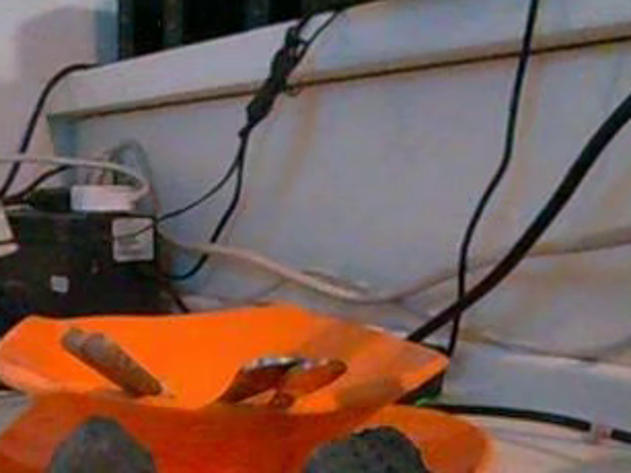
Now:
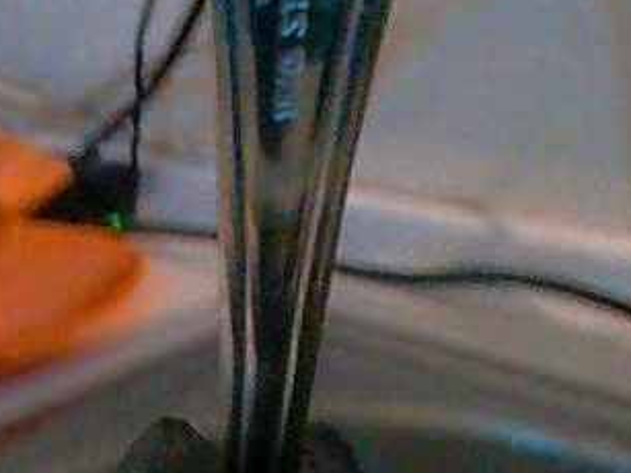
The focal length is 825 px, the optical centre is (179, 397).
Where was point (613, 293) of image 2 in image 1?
out of view
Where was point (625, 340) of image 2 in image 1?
out of view
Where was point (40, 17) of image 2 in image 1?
[356, 227]
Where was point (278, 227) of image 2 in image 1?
moved
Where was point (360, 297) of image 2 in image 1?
out of view
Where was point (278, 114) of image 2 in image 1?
moved
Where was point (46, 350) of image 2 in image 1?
out of view
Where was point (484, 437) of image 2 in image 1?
out of view
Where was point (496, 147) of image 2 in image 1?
out of view
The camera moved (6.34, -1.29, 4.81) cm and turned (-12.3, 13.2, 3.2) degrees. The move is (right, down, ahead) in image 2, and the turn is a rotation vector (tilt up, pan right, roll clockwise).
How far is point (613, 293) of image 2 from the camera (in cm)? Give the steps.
Match in image 1: out of view, so can't triangulate
Depth by eye ≈ 31.5 cm
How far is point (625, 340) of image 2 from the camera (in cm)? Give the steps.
Match in image 1: out of view, so can't triangulate
Depth by eye ≈ 31.2 cm
